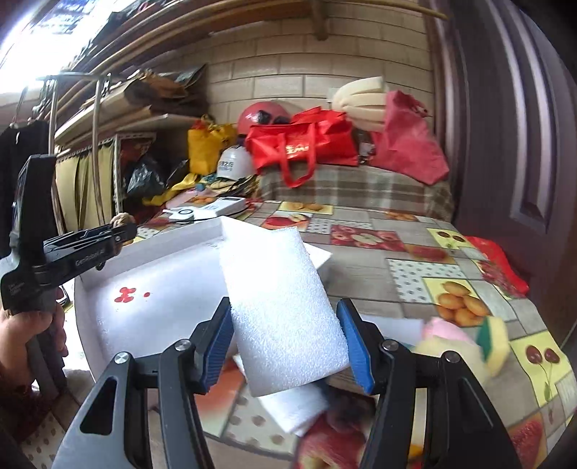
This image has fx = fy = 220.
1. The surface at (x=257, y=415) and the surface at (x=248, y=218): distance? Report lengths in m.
0.478m
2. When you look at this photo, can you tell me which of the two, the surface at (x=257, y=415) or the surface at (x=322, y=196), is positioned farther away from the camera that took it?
the surface at (x=322, y=196)
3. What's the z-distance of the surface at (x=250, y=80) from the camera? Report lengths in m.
0.945m
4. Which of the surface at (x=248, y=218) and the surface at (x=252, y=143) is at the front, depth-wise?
the surface at (x=248, y=218)
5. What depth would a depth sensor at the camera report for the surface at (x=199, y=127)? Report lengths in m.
0.843m
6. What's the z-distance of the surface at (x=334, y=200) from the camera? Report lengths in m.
0.771m
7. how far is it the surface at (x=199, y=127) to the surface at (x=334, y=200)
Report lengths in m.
0.672m
